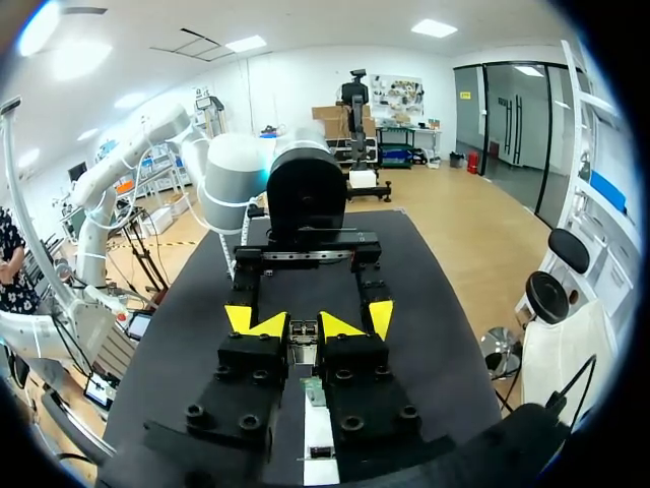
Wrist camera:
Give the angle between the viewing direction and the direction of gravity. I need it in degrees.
55°
